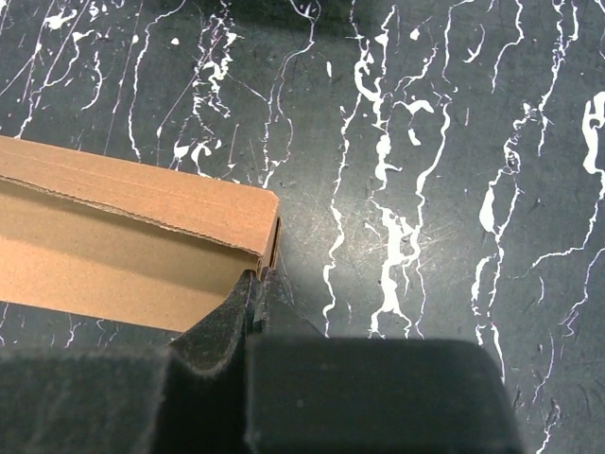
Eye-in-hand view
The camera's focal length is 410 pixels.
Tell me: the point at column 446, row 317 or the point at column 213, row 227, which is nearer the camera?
the point at column 213, row 227
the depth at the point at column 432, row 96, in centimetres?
26.3cm
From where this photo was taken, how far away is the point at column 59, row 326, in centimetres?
24.6cm
